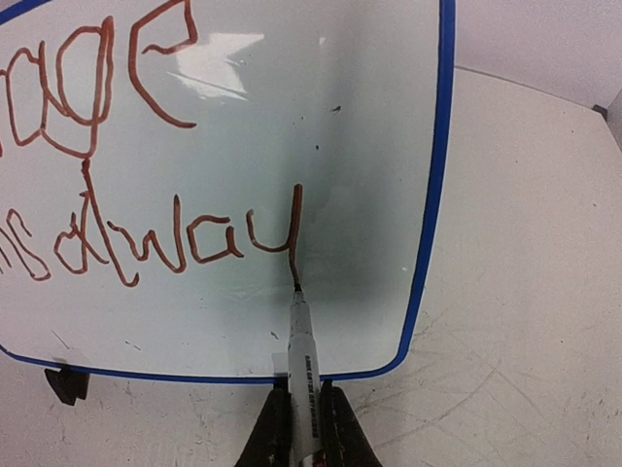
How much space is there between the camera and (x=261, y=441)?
6.4cm

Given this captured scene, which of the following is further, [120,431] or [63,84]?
[120,431]

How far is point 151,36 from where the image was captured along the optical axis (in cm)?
9.2

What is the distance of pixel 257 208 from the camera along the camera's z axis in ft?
0.42

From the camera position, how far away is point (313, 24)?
0.09 m

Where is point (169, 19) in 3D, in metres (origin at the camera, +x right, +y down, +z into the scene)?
(-0.045, -0.072, 0.090)

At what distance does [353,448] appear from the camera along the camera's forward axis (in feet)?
0.20

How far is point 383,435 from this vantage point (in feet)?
0.61

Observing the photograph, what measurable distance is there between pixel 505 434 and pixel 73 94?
1.021ft

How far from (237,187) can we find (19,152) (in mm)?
104

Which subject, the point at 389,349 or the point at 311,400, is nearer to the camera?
the point at 311,400

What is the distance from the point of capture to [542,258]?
9.68 inches

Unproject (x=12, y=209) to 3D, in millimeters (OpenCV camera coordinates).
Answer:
(-145, -13, 123)

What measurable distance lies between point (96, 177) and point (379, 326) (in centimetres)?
14.9

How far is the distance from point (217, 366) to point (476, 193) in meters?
0.26

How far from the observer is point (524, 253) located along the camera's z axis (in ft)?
0.82

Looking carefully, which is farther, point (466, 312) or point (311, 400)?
point (466, 312)

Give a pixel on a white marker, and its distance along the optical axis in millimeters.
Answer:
(304, 355), 105 millimeters
